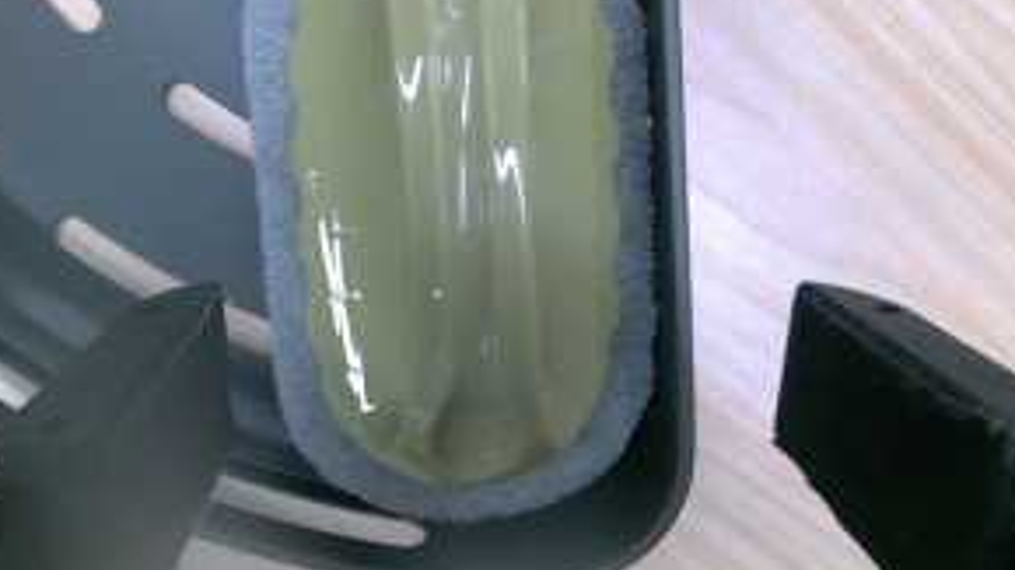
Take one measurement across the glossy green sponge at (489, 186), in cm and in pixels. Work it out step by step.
Physical size: about 7.6 cm
Opposite edges: (261, 198), (646, 178)
Apparent size = sqrt((646 - 261)^2 + (198 - 178)^2) = 386 px
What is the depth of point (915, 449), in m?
0.074
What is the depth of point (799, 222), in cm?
17.9
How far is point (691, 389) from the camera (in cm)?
14.4
